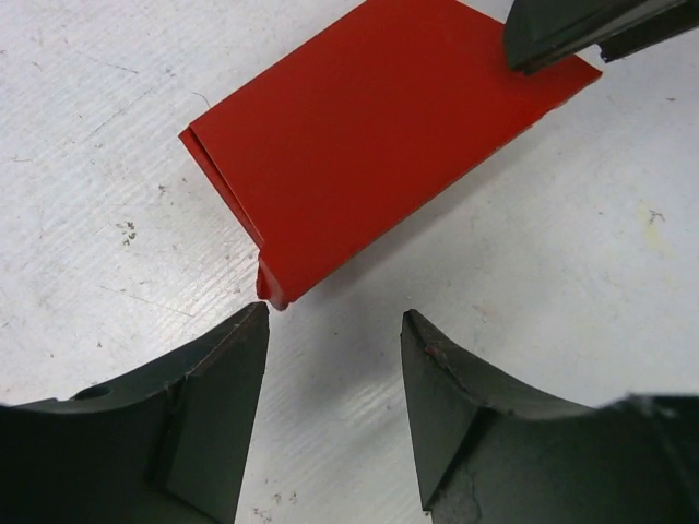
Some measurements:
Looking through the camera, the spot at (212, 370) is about 95 millimeters away.
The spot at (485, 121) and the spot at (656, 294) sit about 147 millimeters from each other.
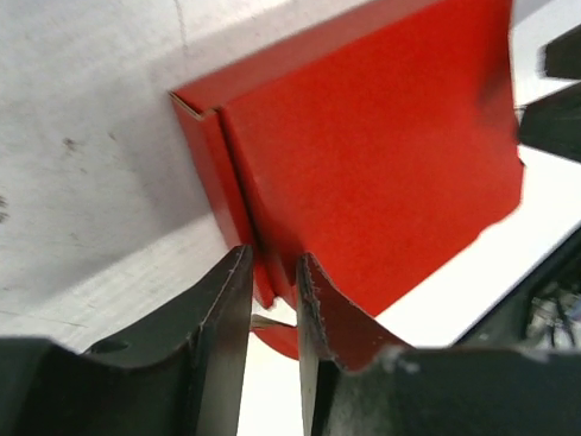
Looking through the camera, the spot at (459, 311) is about 334 millimeters away.
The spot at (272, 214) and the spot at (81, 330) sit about 77 millimeters from each other.
